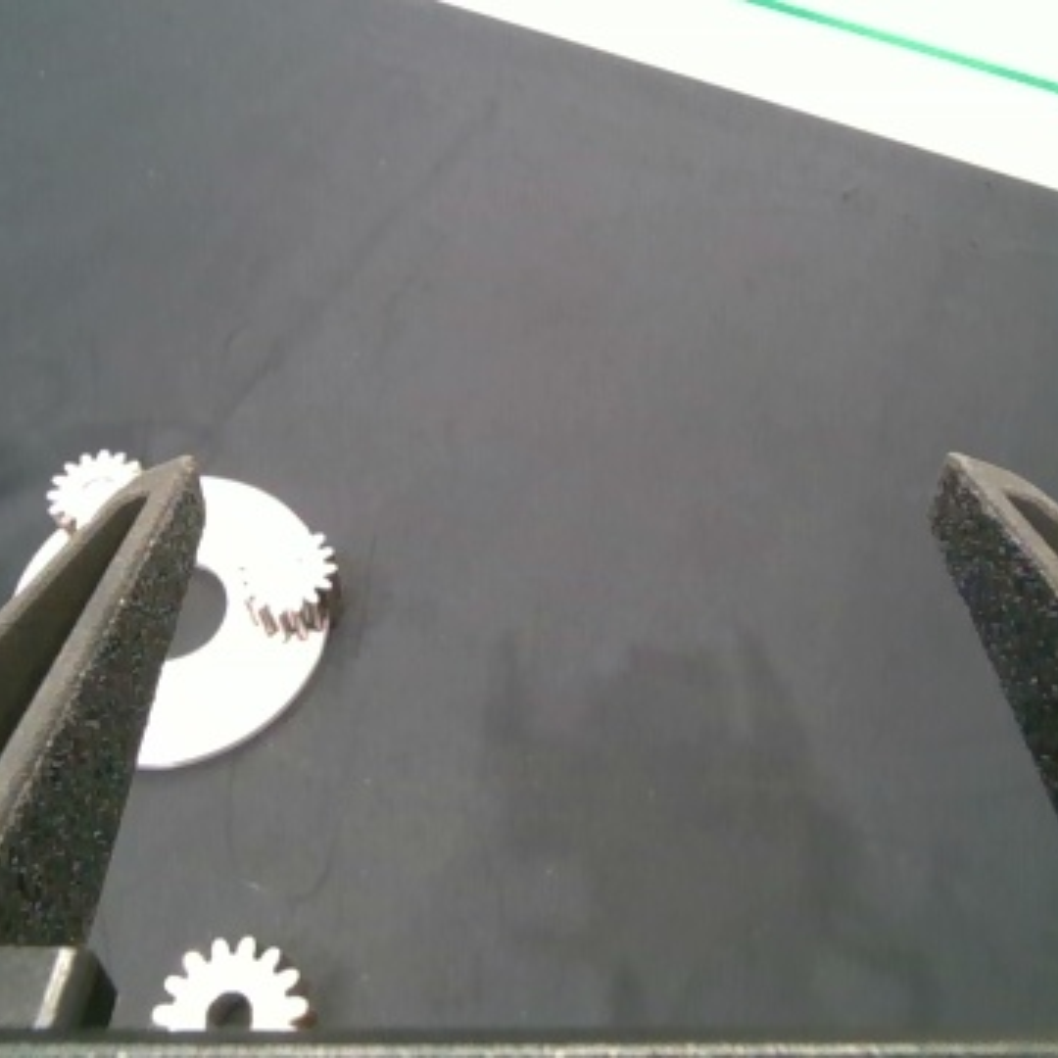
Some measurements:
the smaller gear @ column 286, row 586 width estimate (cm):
4.0
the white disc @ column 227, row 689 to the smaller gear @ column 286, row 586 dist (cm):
5.0
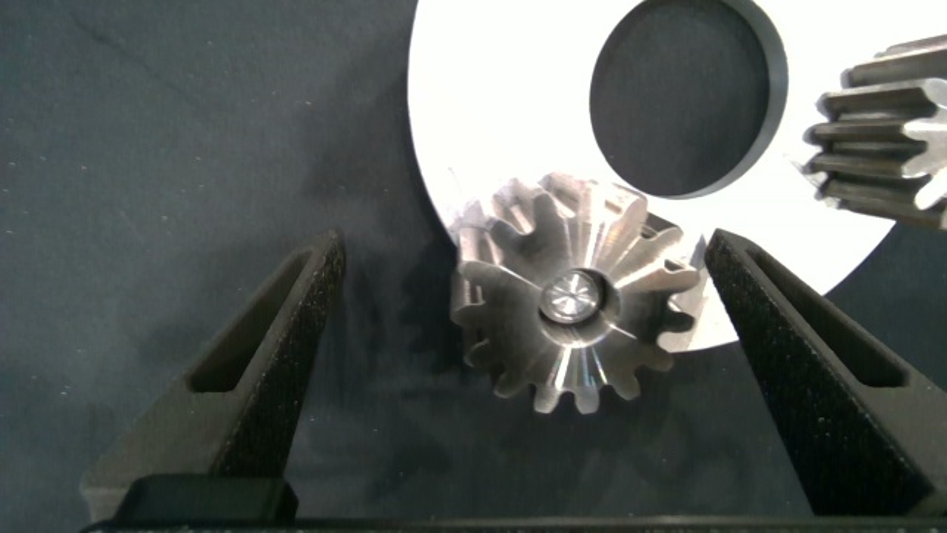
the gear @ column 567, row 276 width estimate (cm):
4.6
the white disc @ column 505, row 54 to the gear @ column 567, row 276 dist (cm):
5.6
